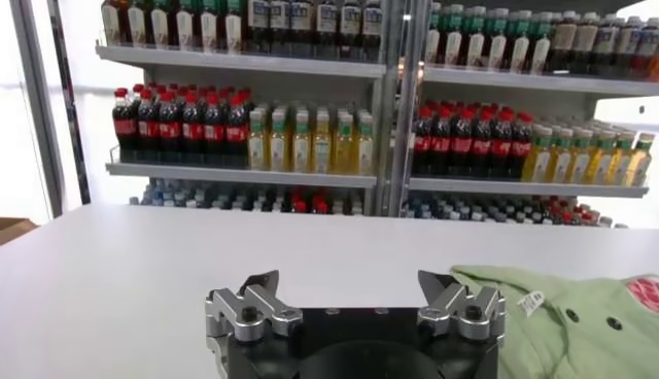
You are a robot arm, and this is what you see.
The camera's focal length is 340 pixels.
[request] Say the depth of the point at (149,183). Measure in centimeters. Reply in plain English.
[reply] Along the camera's viewing axis, the point at (149,183) is 136.2 cm out.
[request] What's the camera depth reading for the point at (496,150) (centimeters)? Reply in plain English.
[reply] The z-distance from the camera to the point at (496,150) is 115.6 cm.
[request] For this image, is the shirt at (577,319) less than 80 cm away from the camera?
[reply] yes
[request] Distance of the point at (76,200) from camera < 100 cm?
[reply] no
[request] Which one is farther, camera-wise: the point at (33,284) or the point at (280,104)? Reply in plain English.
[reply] Depth comparison of the point at (33,284) and the point at (280,104): the farther is the point at (280,104).
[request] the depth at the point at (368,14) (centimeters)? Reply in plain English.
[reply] From the viewpoint of this photo, the point at (368,14) is 104.7 cm away.
